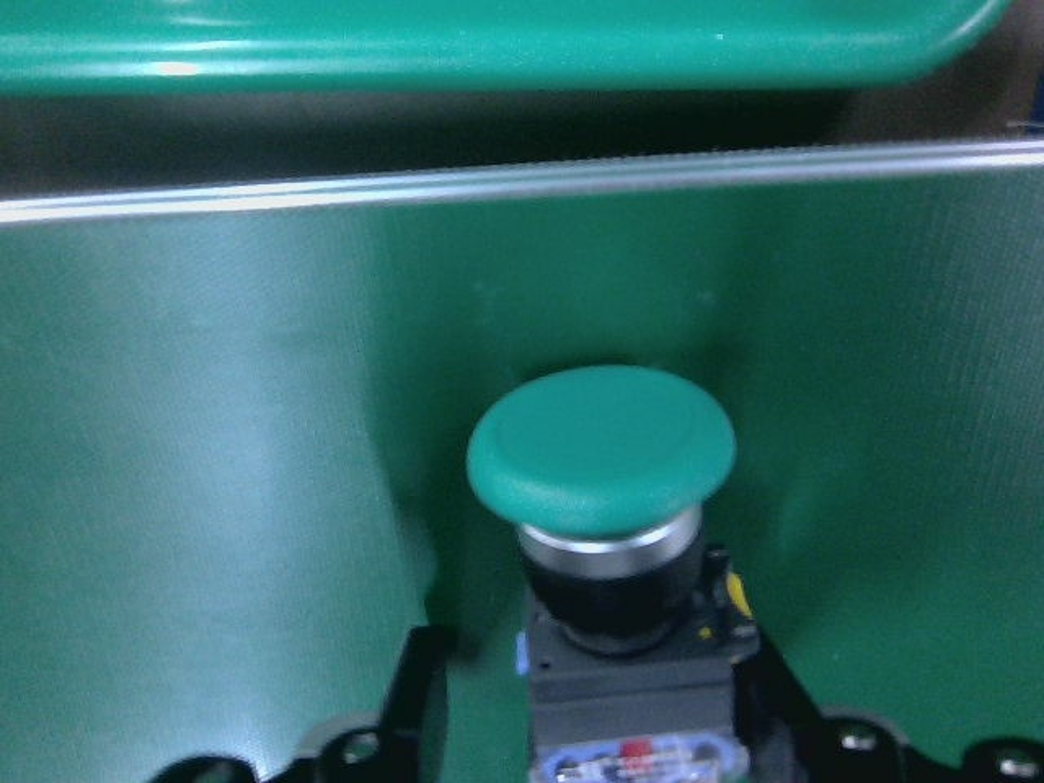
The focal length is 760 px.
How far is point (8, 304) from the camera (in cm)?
12.2
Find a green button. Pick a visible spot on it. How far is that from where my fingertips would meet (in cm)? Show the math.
Where the fingertips would meet: at (581, 667), depth ≈ 16.0 cm
Green button: at (592, 452), depth ≈ 11.3 cm
Ahead = object depth - fingertip depth = 11.3 - 16.0 = -4.7 cm
Right of the fingertips ≈ -0.2 cm
Down from the fingertips ≈ -4.9 cm
Straight-line distance = √(ahead² + right² + down²) = √((-4.7)² + (-0.2)² + (-4.9)²) = 6.8 cm
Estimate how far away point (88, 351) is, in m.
0.13
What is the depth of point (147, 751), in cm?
16.0
